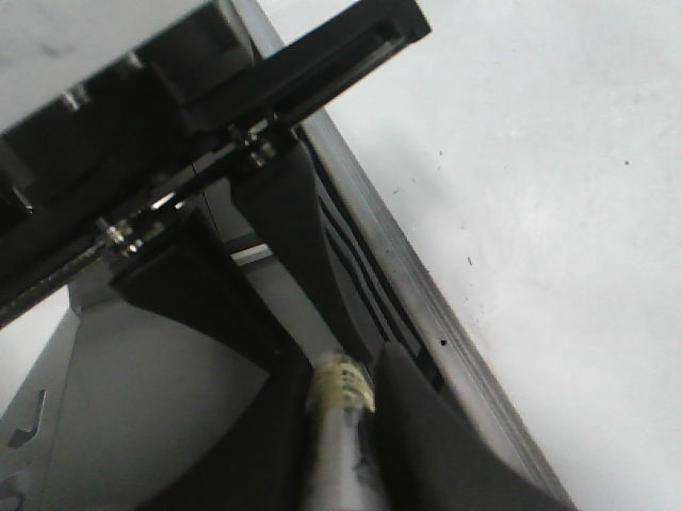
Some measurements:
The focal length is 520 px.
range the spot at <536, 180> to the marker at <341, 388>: 6.5 inches
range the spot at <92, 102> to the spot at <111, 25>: 0.7 inches
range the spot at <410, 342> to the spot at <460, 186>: 3.2 inches
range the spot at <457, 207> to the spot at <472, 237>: 0.7 inches
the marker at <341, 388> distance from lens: 3.9 inches
